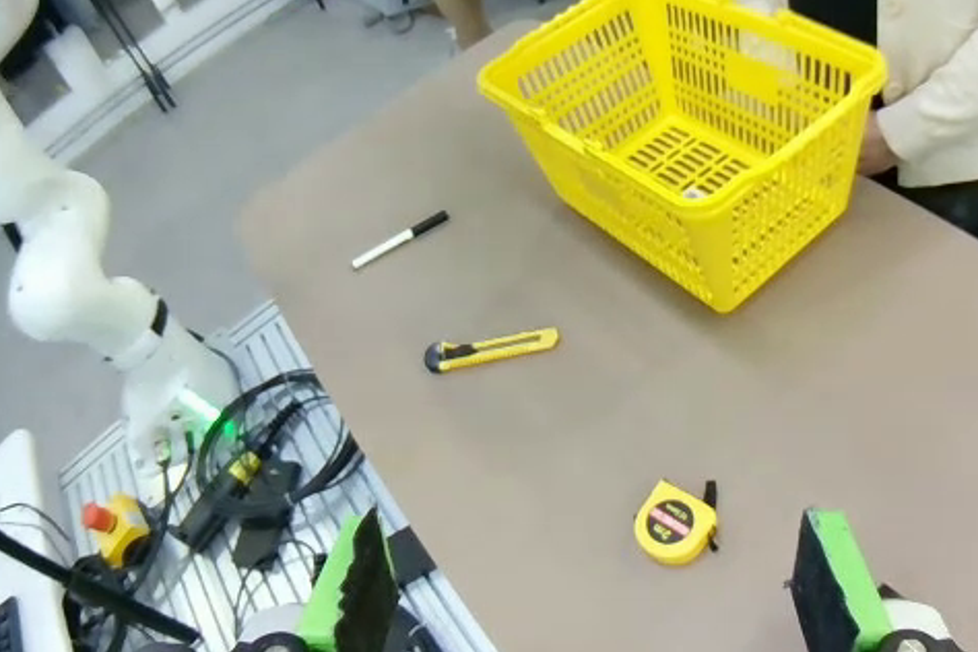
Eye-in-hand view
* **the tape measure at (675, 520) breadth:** 2.6 inches
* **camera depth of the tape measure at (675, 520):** 22.7 inches
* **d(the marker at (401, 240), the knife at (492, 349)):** 9.3 inches
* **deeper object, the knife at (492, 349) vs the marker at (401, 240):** the marker
